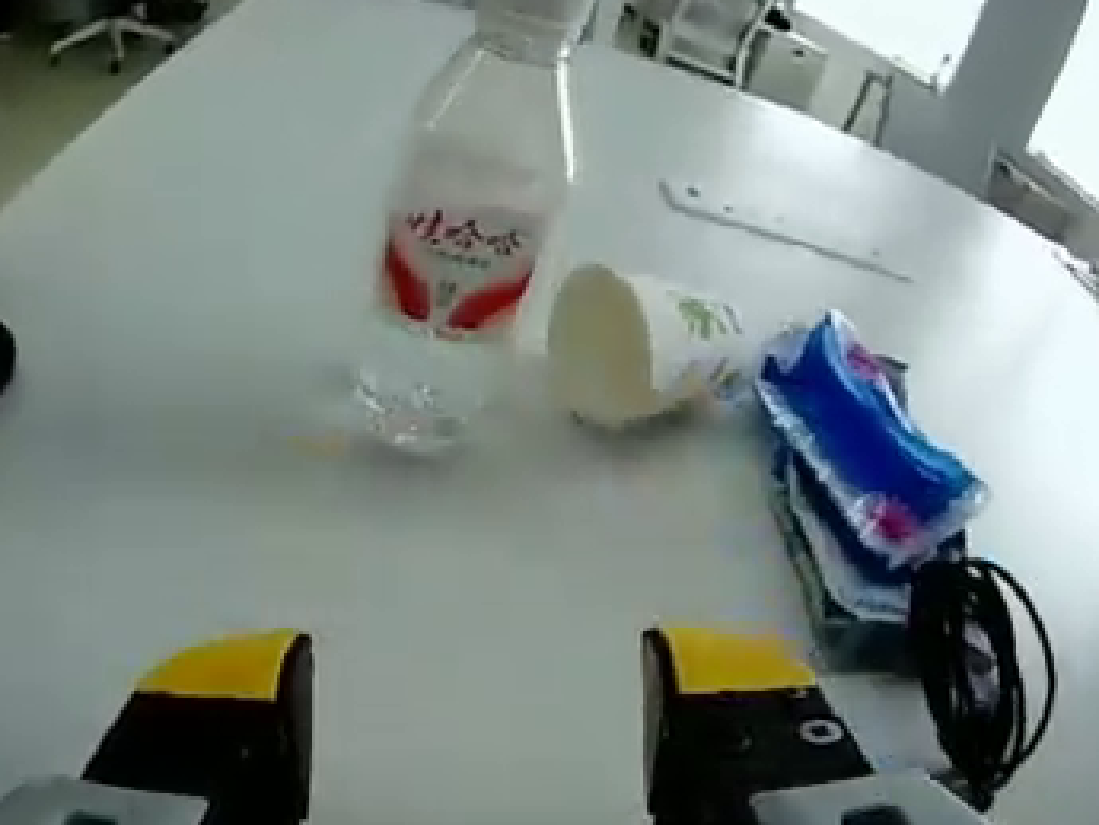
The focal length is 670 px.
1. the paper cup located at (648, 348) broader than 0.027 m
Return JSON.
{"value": true}
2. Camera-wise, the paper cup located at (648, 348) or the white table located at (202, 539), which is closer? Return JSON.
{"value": "white table"}
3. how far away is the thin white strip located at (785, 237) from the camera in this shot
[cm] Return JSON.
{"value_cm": 54.8}
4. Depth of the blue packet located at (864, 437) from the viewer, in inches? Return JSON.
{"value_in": 11.2}
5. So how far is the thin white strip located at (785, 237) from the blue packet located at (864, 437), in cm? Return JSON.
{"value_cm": 30.9}
